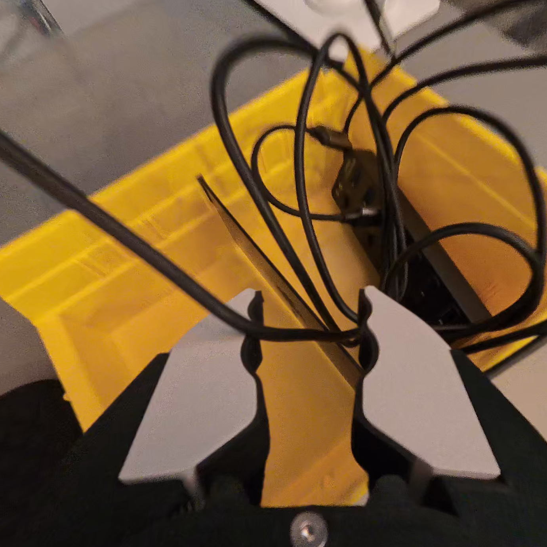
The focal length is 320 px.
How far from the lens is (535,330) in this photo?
4.48 inches

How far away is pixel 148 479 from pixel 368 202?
0.749ft

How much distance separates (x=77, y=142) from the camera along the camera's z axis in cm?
40.5

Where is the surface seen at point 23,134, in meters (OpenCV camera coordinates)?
(-0.276, -0.152, 0.426)

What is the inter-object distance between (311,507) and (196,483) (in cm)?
2.4

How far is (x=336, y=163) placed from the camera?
0.291 meters

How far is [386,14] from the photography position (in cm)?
41.3

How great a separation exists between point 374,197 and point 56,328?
24.2 centimetres

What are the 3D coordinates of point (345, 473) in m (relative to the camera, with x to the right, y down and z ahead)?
(0.035, 0.095, 0.137)

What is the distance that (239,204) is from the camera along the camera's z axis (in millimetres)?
268

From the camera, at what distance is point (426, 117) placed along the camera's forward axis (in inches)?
7.69

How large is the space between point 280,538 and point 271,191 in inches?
10.06

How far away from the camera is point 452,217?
22.5 cm

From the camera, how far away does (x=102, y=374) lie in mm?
233

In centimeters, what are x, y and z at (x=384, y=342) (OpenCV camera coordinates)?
(3.5, 2.1, 9.2)

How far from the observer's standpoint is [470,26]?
38.4cm
